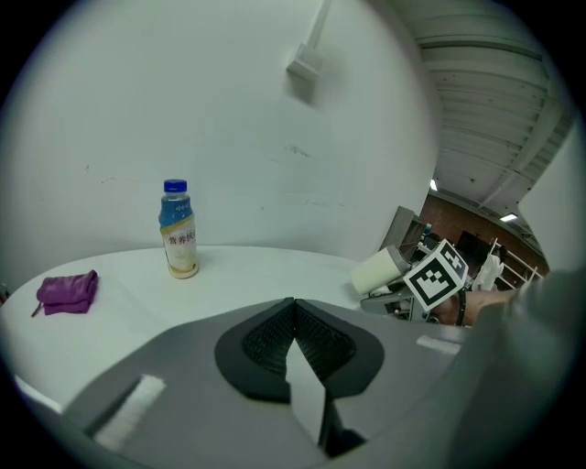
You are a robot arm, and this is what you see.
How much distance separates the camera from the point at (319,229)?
0.582 metres

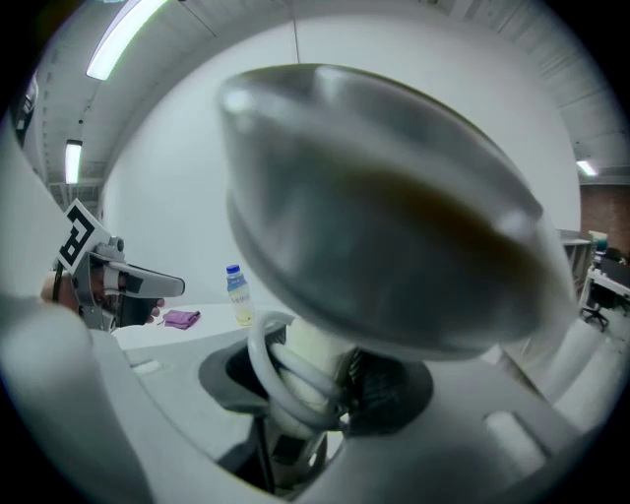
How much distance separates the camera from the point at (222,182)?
0.492 metres

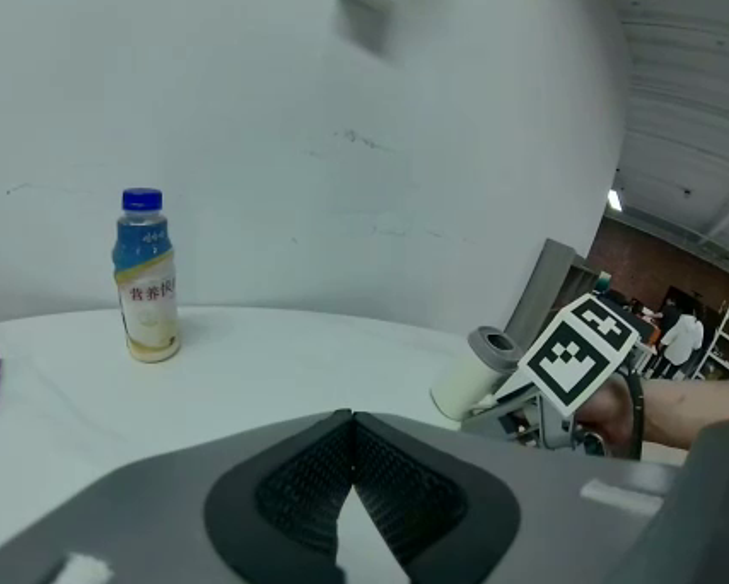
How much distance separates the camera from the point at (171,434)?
0.196 metres

